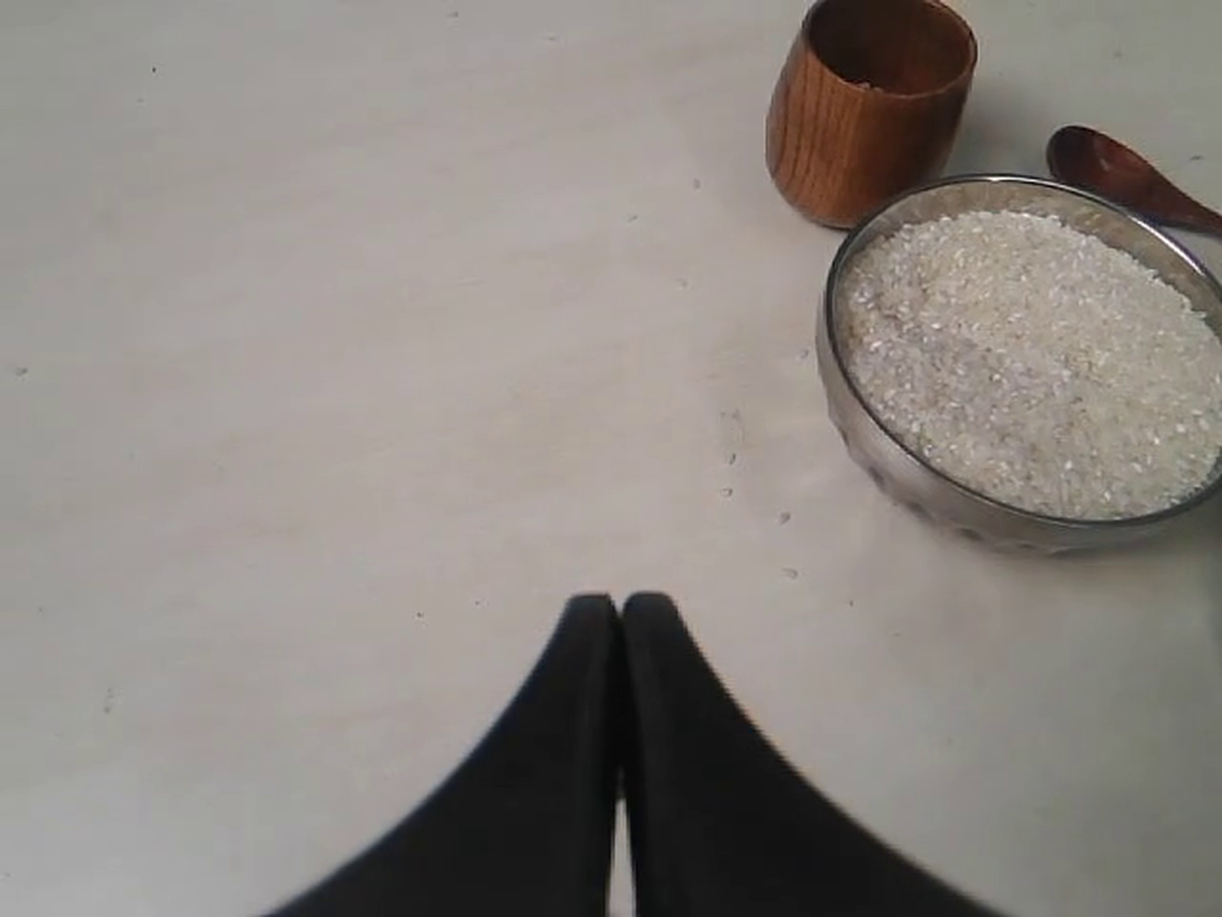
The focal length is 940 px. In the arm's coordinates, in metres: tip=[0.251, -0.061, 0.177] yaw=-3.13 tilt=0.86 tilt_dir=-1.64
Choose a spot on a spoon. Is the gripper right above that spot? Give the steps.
Spoon: at (1089, 161)
Going straight down, the gripper lands at: (558, 823)
Error right in the image ≈ 0.238 m
Error up in the image ≈ 0.285 m
Image right, in the arm's axes = (cos(yaw), sin(yaw)) = (cos(-3.13), sin(-3.13)) = (-1.000, -0.012)
Image up, in the arm's axes = (-sin(yaw), cos(yaw)) = (0.012, -1.000)
Move = error right · image right + error up · image up = 0.238 · (-1.000, -0.012) + 0.285 · (0.012, -1.000) = (-0.235, -0.288) m
New position = tip + move = (0.251, -0.061) + (-0.235, -0.288) = (0.016, -0.349) m
Distance to move = √((-0.235)² + (-0.288)²) = 0.372 m
Lined up (within 0.02 m)? 0.372 ≥ 0.02, so no
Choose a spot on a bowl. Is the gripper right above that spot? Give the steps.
Bowl: at (898, 469)
Going straight down, the gripper lands at: (558, 823)
Error right in the image ≈ 0.100 m
Error up in the image ≈ 0.096 m
Image right, in the arm's axes = (cos(yaw), sin(yaw)) = (cos(-3.13), sin(-3.13)) = (-1.000, -0.012)
Image up, in the arm's axes = (-sin(yaw), cos(yaw)) = (0.012, -1.000)
Move = error right · image right + error up · image up = 0.100 · (-1.000, -0.012) + 0.096 · (0.012, -1.000) = (-0.099, -0.097) m
New position = tip + move = (0.251, -0.061) + (-0.099, -0.097) = (0.152, -0.158) m
Distance to move = √((-0.099)² + (-0.097)²) = 0.139 m
Lined up (within 0.02 m)? 0.139 ≥ 0.02, so no
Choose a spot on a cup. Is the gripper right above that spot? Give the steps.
Cup: at (860, 157)
Going straight down, the gripper lands at: (558, 823)
Error right in the image ≈ 0.110 m
Error up in the image ≈ 0.236 m
Image right, in the arm's axes = (cos(yaw), sin(yaw)) = (cos(-3.13), sin(-3.13)) = (-1.000, -0.012)
Image up, in the arm's axes = (-sin(yaw), cos(yaw)) = (0.012, -1.000)
Move = error right · image right + error up · image up = 0.110 · (-1.000, -0.012) + 0.236 · (0.012, -1.000) = (-0.107, -0.237) m
New position = tip + move = (0.251, -0.061) + (-0.107, -0.237) = (0.144, -0.298) m
Distance to move = √((-0.107)² + (-0.237)²) = 0.260 m
Lined up (within 0.02 m)? 0.260 ≥ 0.02, so no
